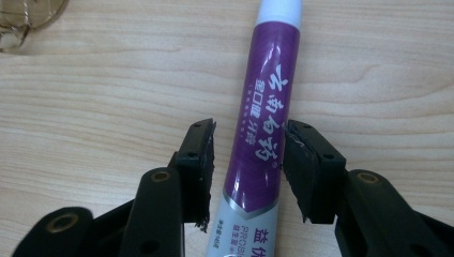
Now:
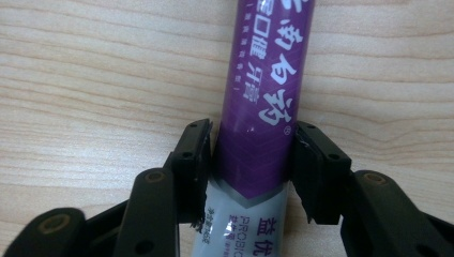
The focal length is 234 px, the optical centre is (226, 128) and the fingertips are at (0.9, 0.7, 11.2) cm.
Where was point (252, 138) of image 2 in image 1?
[250, 168]
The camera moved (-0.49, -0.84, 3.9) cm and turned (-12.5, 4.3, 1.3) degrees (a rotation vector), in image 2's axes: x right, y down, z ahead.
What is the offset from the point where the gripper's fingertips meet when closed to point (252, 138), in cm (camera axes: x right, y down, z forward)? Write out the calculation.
Same point in image 1: (250, 168)
Lens distortion: small
Without the rotation = (250, 168) rotated by (12.5, -4.3, -1.3) degrees = (232, 116)
Disparity in y = 116 - 138 = -22 px
Pixels from centre = 116 - 128 = -12 px
Depth = (focal length * move down - pixels from centre * move ahead) / disparity = (234 * (-0.84) - (-12) * 3.9) / (-22) = (-196.56 - (-46.8)) / (-22) = -149.76 / (-22) = 6.8 cm
Right of the camera = (x - centre x) * depth / focal length = (252 - 226) * 6.8 / 234 = 0.8 cm
Down from the camera = (y - centre y) * depth / focal length = (138 - 128) * 6.8 / 234 = 0.3 cm
Offset = (right, down, depth) - fingertips = (0.8, 0.3, 6.8) - (0.9, 0.7, 11.2) = (-0.1, -0.4, -4.4) cm
Between the fingers? maybe
